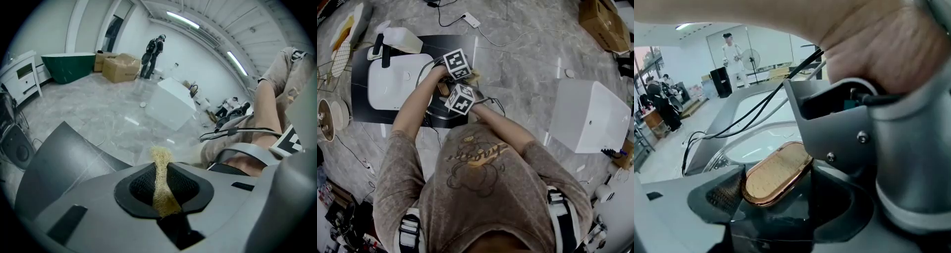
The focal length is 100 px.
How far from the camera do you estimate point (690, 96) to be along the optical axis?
299.8 cm

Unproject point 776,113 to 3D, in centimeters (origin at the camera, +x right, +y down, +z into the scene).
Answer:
(-5.4, -4.7, 35.0)

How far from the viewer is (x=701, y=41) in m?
2.33

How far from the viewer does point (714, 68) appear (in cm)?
312.8

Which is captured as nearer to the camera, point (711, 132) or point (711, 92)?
point (711, 132)

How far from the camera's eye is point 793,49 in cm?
381.4

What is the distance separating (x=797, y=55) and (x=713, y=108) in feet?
13.04

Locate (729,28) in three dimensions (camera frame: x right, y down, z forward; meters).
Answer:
(-2.314, -3.806, 2.540)

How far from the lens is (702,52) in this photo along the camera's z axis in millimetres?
2577

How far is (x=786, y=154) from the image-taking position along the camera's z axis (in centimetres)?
7.5

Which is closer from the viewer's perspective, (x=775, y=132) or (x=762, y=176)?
(x=762, y=176)

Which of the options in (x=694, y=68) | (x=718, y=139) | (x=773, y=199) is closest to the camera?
(x=773, y=199)

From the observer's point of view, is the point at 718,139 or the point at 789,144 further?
the point at 718,139

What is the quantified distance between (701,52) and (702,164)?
16.742 feet

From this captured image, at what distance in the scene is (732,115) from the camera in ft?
1.18

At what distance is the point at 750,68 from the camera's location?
130.52 inches

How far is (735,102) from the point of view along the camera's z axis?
1.514ft

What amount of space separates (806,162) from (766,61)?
187.36 inches

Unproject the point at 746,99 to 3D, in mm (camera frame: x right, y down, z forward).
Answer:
(-239, -143, 495)

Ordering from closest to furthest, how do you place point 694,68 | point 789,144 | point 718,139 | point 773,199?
point 773,199 < point 789,144 < point 718,139 < point 694,68

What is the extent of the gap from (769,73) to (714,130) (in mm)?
3962

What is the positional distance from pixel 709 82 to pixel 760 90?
4.11 m

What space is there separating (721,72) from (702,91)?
1.35 meters
